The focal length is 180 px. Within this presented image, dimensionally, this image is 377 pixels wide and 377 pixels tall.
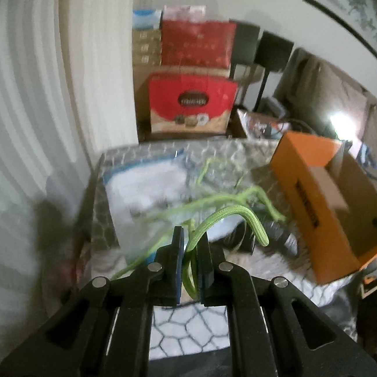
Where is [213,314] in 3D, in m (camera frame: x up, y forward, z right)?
(-0.170, 0.197, 0.034)

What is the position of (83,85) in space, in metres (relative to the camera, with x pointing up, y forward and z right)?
(0.185, 0.242, -0.189)

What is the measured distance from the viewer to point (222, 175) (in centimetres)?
35.2

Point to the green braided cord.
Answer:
(232, 211)

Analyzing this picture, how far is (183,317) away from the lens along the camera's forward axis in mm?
192

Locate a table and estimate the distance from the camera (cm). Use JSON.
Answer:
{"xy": [191, 328], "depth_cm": 18.3}

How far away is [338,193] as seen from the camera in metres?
0.35

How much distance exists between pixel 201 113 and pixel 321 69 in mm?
821

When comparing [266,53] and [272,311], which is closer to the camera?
[272,311]

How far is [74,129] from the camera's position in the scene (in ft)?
1.02

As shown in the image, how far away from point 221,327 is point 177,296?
187 millimetres

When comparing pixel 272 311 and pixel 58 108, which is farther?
pixel 58 108

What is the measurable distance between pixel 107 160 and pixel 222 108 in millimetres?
504

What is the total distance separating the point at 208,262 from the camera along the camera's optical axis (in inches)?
3.27

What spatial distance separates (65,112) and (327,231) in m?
0.50

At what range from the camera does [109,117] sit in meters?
0.42

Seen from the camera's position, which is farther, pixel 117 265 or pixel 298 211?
pixel 298 211

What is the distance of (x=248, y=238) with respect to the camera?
21.4 centimetres

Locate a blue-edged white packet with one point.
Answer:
(147, 185)

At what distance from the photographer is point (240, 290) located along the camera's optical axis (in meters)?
0.06
